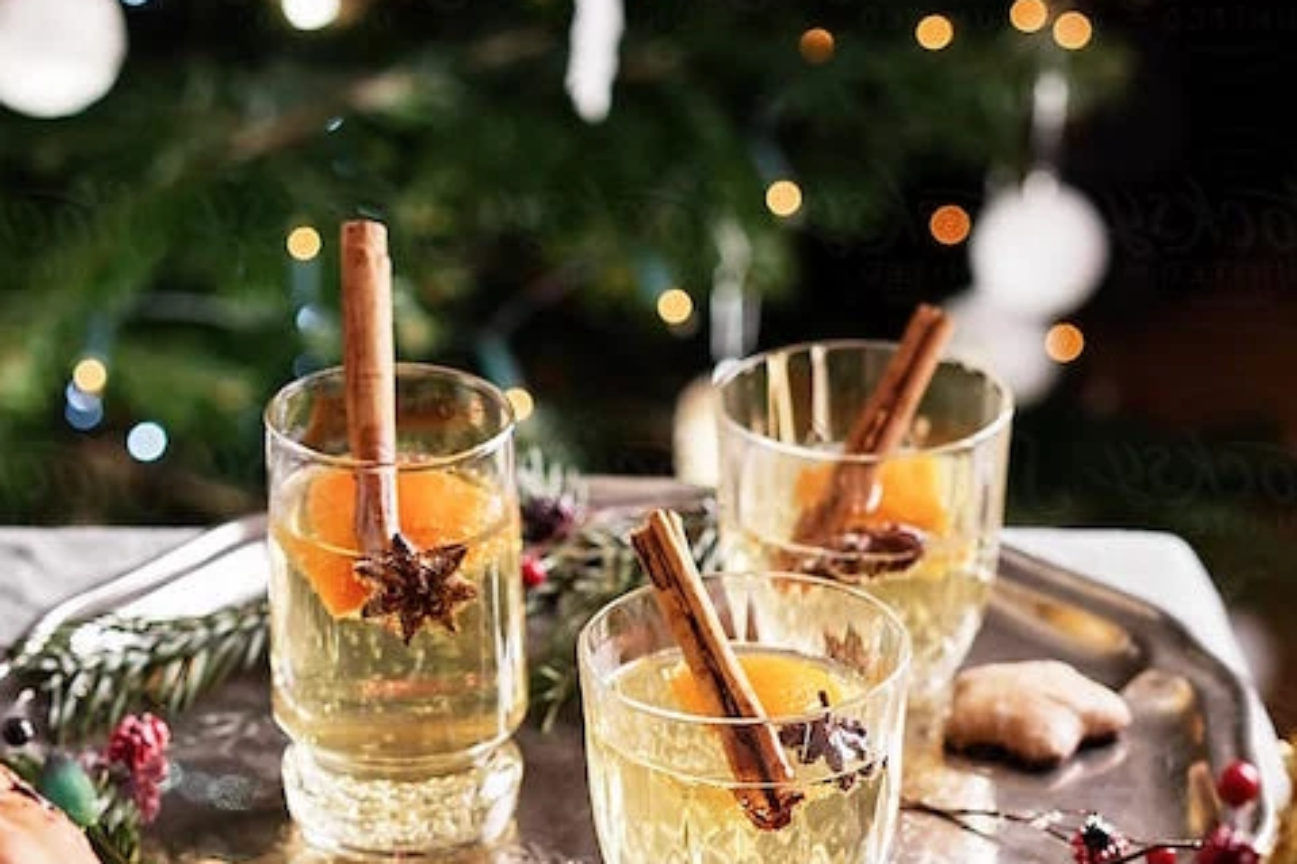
> Find the distance between the small white ornament at pixel (599, 4) and the cinnamon stick at pixel (369, 377). In centimetres, please.
49 cm
> Is the small white ornament at pixel (599, 4) nearer the camera than the drinking glass at pixel (393, 627), or is it the reverse?
the drinking glass
> what is distance between the drinking glass at pixel (393, 627) and the spot at (399, 25)
In centimetres, please.
64 cm
> What distance separates the cinnamon stick at pixel (369, 377) from the camera? In centimetres, please.
121 cm
> Distance to the spot at (640, 385) exceeds distance to the spot at (223, 193) by how much? In centimetres, please.
27 cm
> Check whether the spot at (399, 25) lies at a greater depth than the spot at (621, 746).
yep
> How far is the spot at (640, 385) away from the spot at (621, 746)? In centimetres, please.
82 cm
